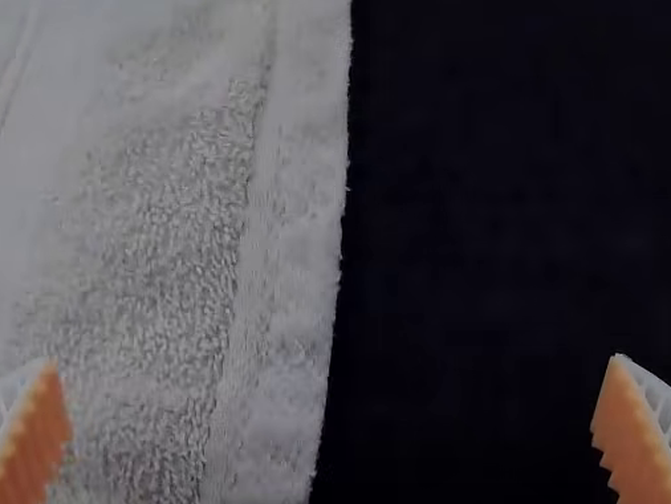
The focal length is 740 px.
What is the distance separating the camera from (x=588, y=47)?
167 mm

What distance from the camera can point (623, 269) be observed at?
5.55 inches

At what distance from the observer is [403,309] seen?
0.141 m

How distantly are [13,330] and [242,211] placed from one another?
0.057m

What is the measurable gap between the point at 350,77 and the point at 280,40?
0.021 metres

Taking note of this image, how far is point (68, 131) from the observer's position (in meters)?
0.166

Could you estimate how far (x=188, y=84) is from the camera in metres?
0.169

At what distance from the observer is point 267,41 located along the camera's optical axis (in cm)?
17.3

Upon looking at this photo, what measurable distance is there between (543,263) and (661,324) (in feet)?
0.094

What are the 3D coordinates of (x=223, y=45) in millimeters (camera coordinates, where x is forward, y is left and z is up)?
(174, 28, 51)

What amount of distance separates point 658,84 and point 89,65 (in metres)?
0.145

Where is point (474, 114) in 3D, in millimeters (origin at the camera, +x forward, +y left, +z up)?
(159, -31, 31)

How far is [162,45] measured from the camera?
0.578ft

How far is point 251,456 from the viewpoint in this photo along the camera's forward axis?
129 mm

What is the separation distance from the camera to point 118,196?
0.156 meters

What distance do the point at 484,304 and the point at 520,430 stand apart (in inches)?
1.03

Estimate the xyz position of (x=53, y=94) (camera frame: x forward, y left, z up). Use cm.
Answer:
(17.3, 7.2, 4.1)

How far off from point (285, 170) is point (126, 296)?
1.69 inches
